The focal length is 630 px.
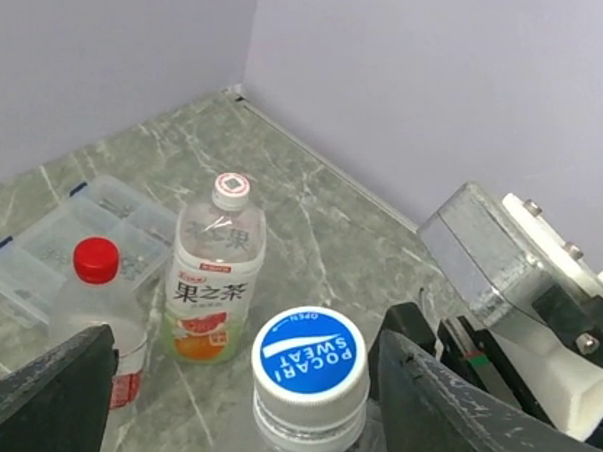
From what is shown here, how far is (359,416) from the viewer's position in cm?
16.9

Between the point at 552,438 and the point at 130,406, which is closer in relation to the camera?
the point at 552,438

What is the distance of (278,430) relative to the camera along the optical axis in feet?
0.534

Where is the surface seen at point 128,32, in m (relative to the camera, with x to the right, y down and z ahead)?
(-0.216, -0.240, 0.790)

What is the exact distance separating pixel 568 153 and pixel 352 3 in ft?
1.112

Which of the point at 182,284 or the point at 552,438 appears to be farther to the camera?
the point at 182,284

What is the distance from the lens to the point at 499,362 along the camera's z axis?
21.2 centimetres

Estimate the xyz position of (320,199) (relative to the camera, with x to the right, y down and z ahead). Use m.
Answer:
(0.026, -0.035, 0.886)

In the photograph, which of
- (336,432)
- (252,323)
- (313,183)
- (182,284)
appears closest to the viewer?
(336,432)

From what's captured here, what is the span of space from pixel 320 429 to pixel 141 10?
73.2 centimetres

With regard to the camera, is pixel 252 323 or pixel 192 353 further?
pixel 252 323

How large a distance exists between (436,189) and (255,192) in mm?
256

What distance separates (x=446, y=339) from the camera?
23.2 centimetres

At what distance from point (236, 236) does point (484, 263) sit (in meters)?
0.382

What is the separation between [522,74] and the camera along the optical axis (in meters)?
0.756

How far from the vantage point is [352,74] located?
0.905 meters

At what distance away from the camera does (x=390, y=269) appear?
824mm

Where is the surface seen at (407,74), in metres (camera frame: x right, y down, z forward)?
(0.139, -0.198, 0.851)

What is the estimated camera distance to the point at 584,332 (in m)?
0.158

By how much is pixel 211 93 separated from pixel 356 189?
0.282m

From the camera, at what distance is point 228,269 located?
1.772 feet

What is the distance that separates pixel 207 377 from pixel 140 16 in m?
0.454

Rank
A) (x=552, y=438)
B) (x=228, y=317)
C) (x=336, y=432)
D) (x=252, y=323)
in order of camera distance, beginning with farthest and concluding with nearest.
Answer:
(x=252, y=323)
(x=228, y=317)
(x=336, y=432)
(x=552, y=438)
